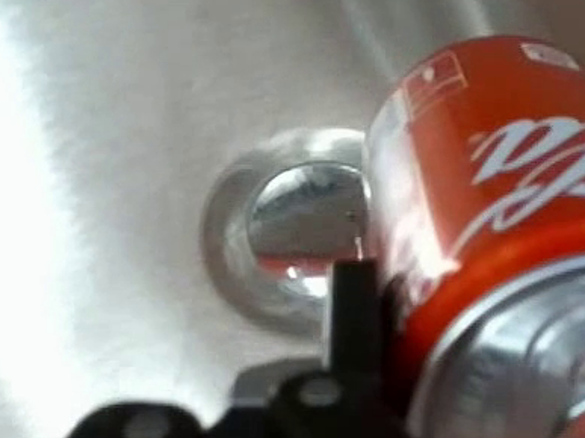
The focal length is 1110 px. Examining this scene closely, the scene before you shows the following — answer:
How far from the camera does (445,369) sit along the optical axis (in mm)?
138

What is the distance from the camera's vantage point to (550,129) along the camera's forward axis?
163 mm

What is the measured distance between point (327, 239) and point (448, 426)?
165 mm

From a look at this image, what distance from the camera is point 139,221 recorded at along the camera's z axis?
0.993ft

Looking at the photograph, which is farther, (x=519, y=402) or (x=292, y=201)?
(x=292, y=201)

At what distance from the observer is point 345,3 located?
27.4cm

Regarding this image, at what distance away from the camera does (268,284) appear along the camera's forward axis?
0.311 metres

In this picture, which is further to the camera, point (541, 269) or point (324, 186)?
point (324, 186)

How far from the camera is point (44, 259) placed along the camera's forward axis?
1.009 feet

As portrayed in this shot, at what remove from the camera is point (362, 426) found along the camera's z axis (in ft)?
0.384

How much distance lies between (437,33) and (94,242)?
10.8cm

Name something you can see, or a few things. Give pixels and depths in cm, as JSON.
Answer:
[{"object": "can", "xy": [528, 172], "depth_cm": 15.1}, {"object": "sink floor", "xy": [120, 46], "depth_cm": 28.0}]

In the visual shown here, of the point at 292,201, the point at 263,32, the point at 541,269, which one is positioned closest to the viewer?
the point at 541,269

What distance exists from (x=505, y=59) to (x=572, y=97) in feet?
0.081

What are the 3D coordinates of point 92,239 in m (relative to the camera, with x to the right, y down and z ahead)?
(-0.054, 0.006, 0.305)

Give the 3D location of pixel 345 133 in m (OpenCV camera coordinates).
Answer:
(0.014, -0.022, 0.290)

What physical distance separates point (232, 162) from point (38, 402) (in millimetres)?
96

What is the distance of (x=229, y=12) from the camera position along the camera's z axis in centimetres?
27.5
